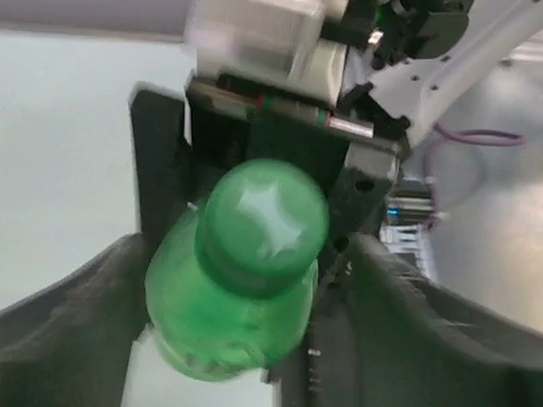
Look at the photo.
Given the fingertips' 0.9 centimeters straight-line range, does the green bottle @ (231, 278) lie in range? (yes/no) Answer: No.
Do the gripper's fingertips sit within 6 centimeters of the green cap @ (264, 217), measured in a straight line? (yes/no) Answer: Yes.
